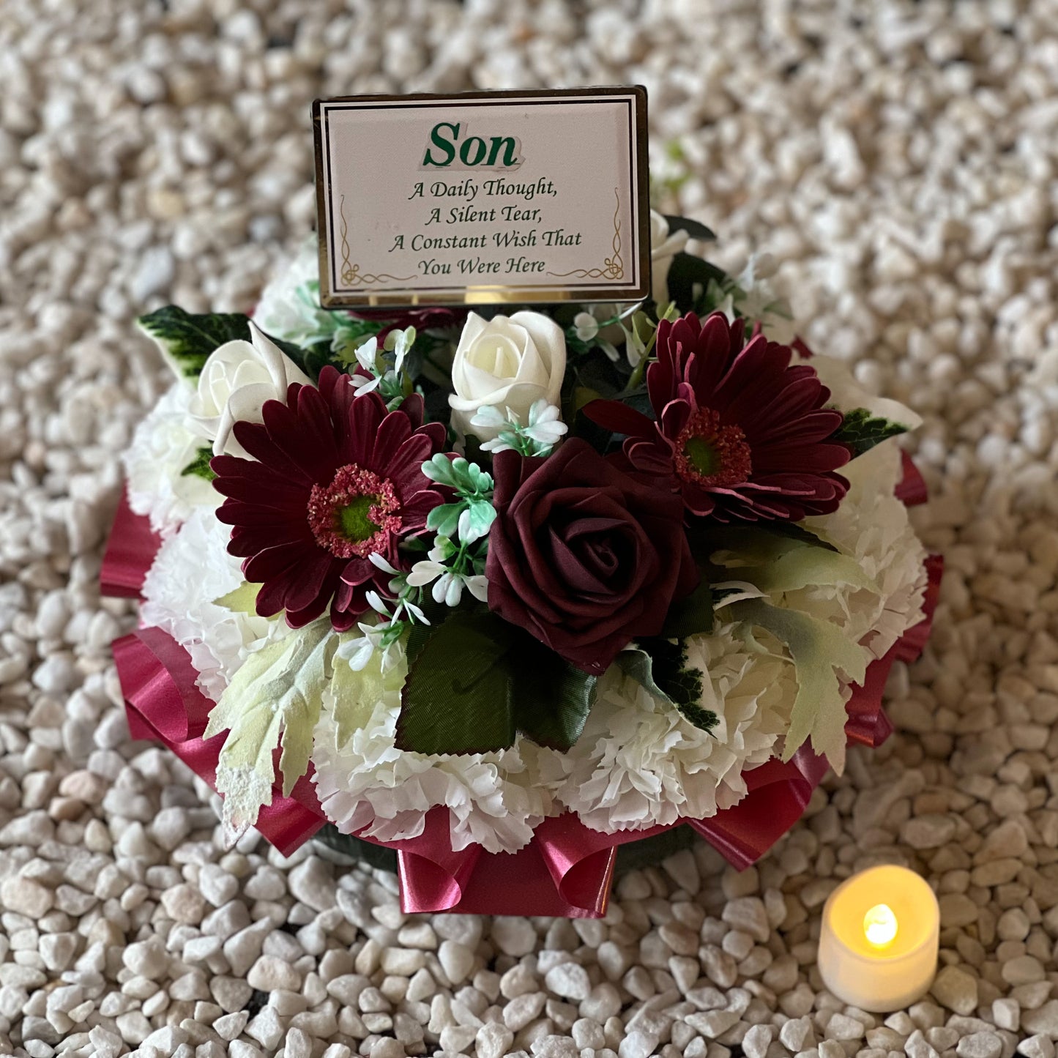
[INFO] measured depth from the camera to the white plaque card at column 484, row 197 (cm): 59
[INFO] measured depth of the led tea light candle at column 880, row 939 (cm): 61
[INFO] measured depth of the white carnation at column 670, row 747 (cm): 54
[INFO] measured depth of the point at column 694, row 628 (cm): 54
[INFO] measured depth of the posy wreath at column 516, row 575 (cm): 51
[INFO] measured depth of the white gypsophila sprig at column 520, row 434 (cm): 54
